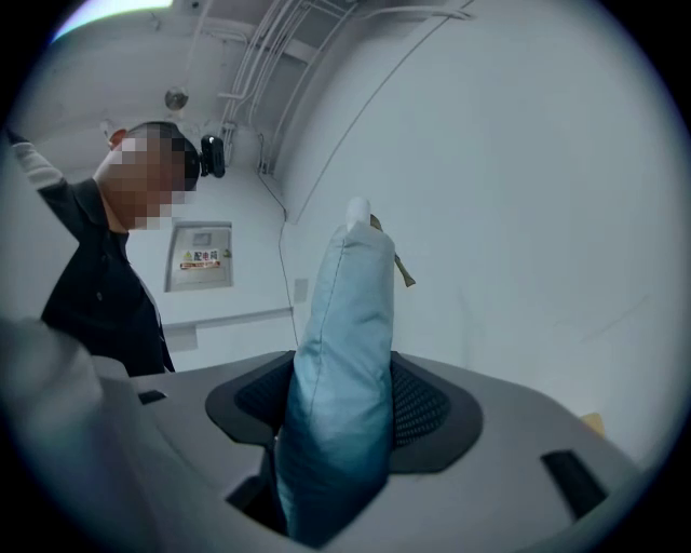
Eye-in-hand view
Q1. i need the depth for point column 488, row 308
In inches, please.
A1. 14 inches.

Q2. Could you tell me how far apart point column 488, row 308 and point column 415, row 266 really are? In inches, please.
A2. 10 inches

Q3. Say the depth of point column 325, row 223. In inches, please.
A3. It's 36 inches away.

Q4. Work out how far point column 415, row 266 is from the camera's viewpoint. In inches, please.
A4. The camera is 21 inches from point column 415, row 266.

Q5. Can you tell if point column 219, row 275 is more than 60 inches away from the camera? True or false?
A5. False

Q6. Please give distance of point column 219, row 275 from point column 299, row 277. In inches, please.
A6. The distance is about 22 inches.

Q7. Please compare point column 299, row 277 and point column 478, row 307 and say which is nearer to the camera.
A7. Point column 478, row 307, by the look of it.

